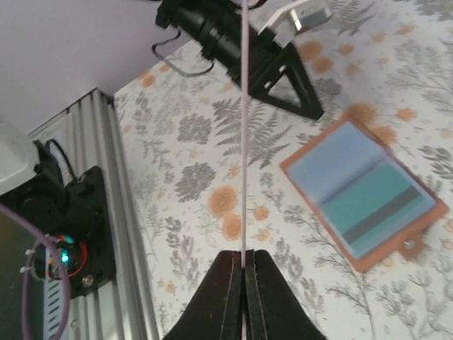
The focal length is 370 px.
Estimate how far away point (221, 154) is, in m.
0.502
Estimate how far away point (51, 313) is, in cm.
47.8
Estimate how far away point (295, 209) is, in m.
0.411
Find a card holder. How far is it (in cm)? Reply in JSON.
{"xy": [376, 208], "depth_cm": 36.0}
